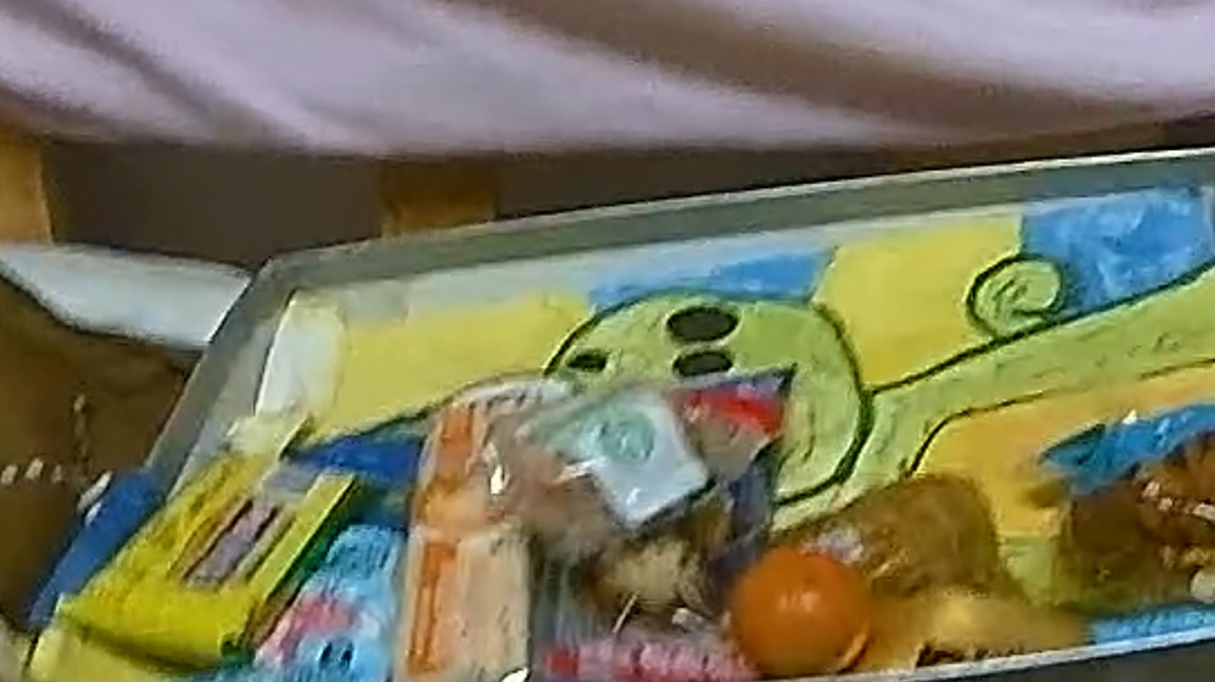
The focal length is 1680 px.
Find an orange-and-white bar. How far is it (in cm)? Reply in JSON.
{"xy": [469, 579], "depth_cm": 43.2}
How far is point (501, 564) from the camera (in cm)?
43.6
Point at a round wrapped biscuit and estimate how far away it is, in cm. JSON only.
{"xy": [626, 449], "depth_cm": 42.0}
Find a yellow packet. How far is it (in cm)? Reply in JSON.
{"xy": [196, 579], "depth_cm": 44.5}
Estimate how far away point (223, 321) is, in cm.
57.0
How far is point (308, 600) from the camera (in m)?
0.458
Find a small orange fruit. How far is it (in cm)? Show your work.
Location: (805, 606)
Edges: (729, 613), (875, 613)
Apparent size = 875 − 729 = 146 px
Actual size ≈ 3.4 cm
Distance = focal length × actual size ÷ apparent size = 1680 × 3.4 ÷ 146 = 39.1 cm
